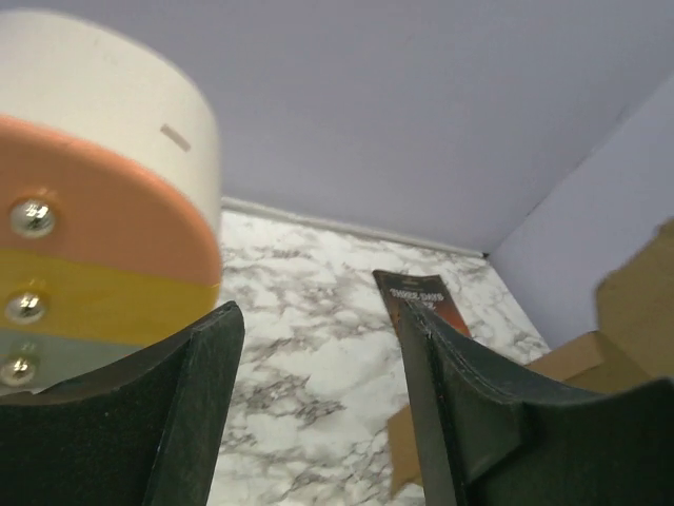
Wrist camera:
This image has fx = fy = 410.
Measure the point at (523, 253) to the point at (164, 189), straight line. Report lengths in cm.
92 cm.
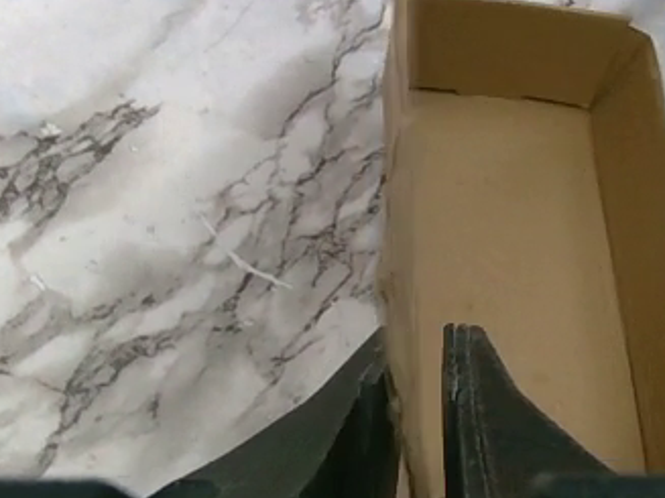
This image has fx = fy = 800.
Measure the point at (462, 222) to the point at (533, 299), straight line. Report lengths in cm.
4 cm.
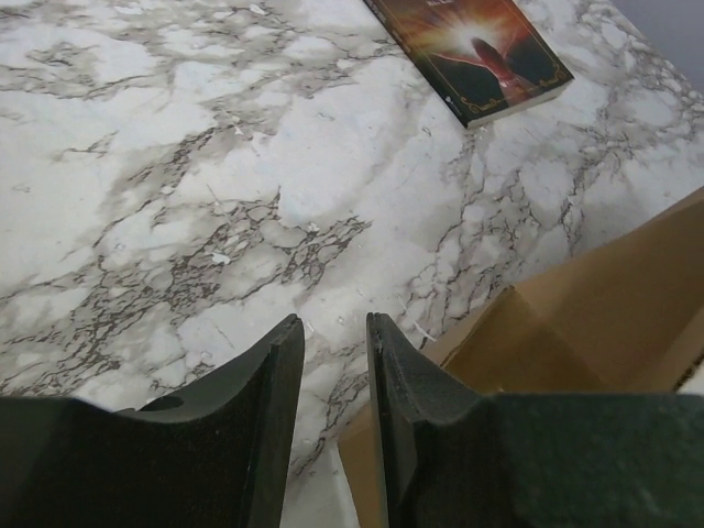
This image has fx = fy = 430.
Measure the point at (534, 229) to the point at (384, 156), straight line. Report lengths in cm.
12 cm.
